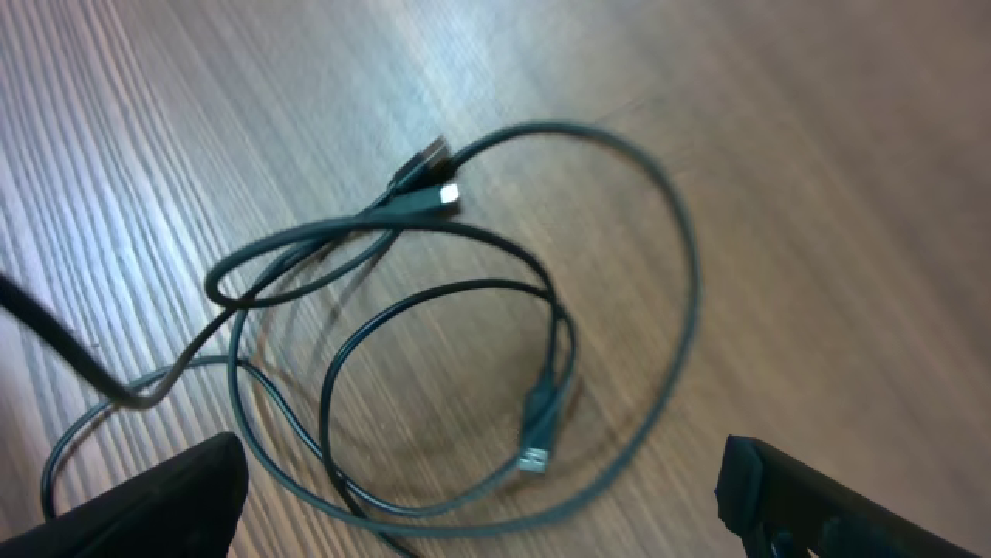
Q: How far the fingers are from the small plug near (538,434)? Don't use digits.
A: one hundred thirty-four millimetres
